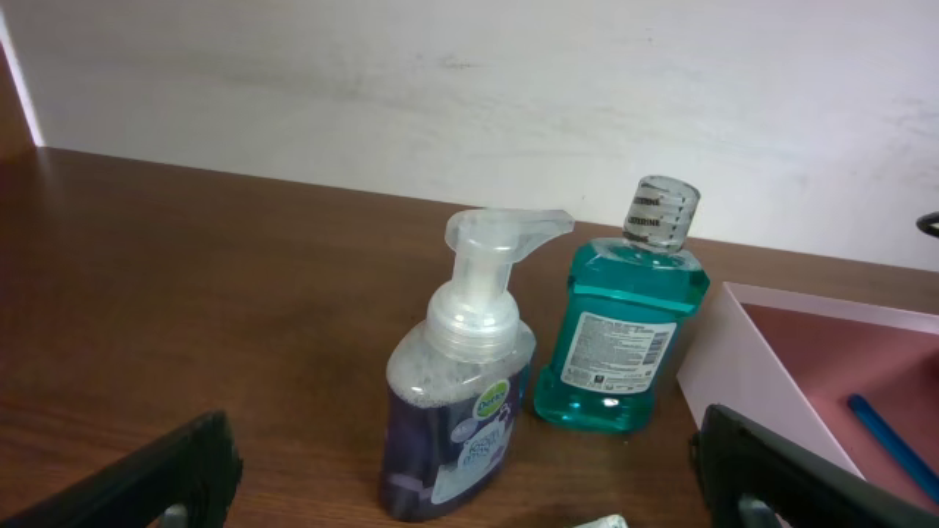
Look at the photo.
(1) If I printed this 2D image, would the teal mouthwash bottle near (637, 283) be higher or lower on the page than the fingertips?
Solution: Higher.
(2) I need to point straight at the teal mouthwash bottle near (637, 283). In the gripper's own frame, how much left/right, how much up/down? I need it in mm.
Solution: 91 mm to the right, then 50 mm down.
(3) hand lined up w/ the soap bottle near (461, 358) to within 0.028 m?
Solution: No.
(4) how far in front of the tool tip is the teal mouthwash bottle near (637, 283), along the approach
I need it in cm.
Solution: 15.6 cm.
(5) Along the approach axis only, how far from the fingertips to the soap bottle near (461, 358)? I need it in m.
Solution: 0.095 m.
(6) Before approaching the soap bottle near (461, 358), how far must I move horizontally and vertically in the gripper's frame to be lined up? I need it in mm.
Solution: 3 mm to the left, then 54 mm down.
